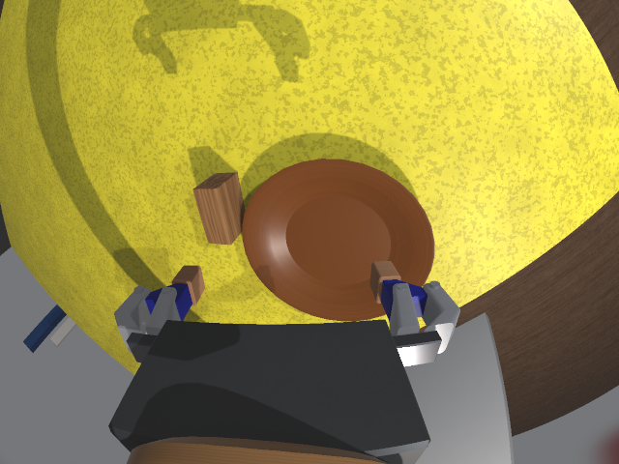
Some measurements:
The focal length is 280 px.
**The spot at (327, 349) or the plate near (335, 236): which one is farther away from the camera?**
plate near (335, 236)

**From this vantage point, how far off is the spot at (562, 344) in metres?**
1.40

**Depth reading at the spot at (213, 149) in metres?**
0.26

